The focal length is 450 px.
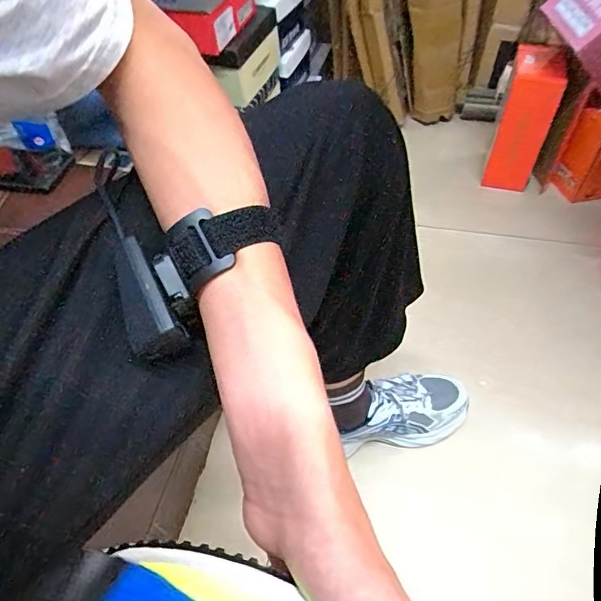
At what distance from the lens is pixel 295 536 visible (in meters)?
0.191

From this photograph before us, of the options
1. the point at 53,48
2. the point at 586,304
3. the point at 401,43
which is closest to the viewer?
the point at 53,48

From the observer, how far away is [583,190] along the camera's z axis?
3.399ft

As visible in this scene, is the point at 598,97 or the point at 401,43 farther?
the point at 401,43

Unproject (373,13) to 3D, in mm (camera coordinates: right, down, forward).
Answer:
(179, -703, 1115)

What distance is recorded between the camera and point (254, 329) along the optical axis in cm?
21.6

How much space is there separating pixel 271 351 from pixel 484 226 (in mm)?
950

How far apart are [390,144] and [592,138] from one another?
0.828 m

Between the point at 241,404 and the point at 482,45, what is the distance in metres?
1.240

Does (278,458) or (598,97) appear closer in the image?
(278,458)

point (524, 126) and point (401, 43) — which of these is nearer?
point (524, 126)

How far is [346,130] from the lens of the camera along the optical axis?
395 mm

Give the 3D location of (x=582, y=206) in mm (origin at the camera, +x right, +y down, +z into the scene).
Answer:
(642, -214, 1035)

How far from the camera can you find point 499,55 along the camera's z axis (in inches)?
45.13

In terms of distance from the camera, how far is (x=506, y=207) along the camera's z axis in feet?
3.485

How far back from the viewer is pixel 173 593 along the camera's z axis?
0.586 ft

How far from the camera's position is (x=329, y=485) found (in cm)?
19.2

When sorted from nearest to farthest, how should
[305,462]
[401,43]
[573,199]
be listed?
1. [305,462]
2. [573,199]
3. [401,43]

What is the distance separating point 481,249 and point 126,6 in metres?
0.911

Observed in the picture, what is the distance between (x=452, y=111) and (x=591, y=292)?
0.624 m

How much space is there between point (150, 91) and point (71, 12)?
50 millimetres

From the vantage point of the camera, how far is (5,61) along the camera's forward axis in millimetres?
206

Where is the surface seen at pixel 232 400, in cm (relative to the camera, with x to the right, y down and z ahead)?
(-3.3, 4.9, 22.2)
